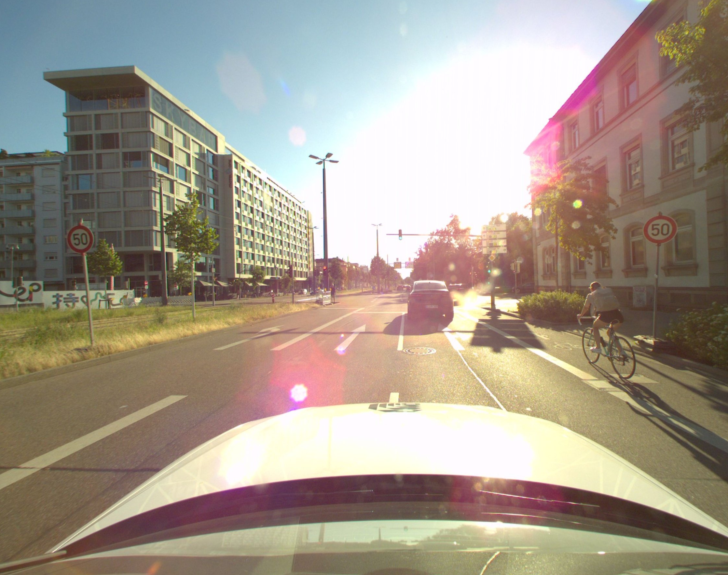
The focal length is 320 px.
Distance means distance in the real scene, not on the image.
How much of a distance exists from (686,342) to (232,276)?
7387 centimetres

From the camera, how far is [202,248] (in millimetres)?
14603

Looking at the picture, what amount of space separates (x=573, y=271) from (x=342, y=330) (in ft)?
53.9

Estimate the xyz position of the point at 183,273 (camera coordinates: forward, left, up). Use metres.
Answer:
(53.08, 28.52, 2.33)

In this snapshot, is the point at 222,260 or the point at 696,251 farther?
the point at 222,260

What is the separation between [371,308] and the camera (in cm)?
2175

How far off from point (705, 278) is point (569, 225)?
4761 millimetres

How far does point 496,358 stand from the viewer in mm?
6336

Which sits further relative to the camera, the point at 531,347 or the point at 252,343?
the point at 252,343

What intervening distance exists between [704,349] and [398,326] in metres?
8.02

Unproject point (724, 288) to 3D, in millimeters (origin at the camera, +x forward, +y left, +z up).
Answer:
(9465, -11942, -30)

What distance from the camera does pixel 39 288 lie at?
3167 cm

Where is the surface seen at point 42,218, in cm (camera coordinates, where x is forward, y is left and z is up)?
(6059, 5632, 1214)

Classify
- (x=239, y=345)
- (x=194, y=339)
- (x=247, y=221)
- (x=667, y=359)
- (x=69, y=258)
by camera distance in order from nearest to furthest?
(x=667, y=359)
(x=239, y=345)
(x=194, y=339)
(x=69, y=258)
(x=247, y=221)

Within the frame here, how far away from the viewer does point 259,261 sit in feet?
270

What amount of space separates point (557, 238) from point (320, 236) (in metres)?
18.7

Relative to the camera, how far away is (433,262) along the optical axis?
67.5 meters

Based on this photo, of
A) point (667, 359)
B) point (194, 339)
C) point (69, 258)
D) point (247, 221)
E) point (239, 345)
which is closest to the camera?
point (667, 359)

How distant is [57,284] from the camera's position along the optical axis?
6016cm

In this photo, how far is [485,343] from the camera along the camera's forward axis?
799cm

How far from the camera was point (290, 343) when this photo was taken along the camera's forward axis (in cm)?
867

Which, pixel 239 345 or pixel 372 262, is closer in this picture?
pixel 239 345

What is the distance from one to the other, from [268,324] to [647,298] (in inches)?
626
